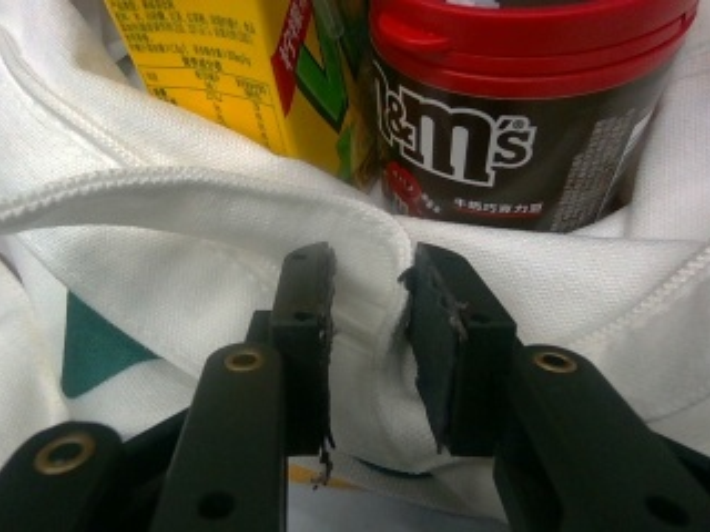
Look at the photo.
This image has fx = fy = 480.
Q1. what depth is the surface at (116,284) at
a. 4.7 centimeters
b. 9.2 centimeters
A1. b.

Q2. how far apart the surface at (116,284) and the surface at (267,236)
a. 1.1 centimeters
b. 1.9 centimeters
c. 3.2 centimeters
d. 0.6 centimeters
A2. c.

Q3. Distance from the surface at (484,129) to the surface at (280,391)?
a. 6.6 centimeters
b. 4.4 centimeters
A3. a.

Q4. What's the camera's distance to the surface at (267,236)?
a. 53.8 centimeters
b. 16.5 centimeters
c. 29.8 centimeters
d. 9.1 centimeters
A4. d.

Q5. Work out how far the surface at (25,127) is from the surface at (145,335).
a. 11.4 centimeters
b. 6.5 centimeters
A5. b.

Q6. distance camera the surface at (145,335)
a. 16.0 centimeters
b. 9.8 centimeters
c. 26.1 centimeters
A6. b.

Q7. Between the surface at (484,129) and the surface at (3,415), which is nearer the lens?
a. the surface at (3,415)
b. the surface at (484,129)
A7. b.

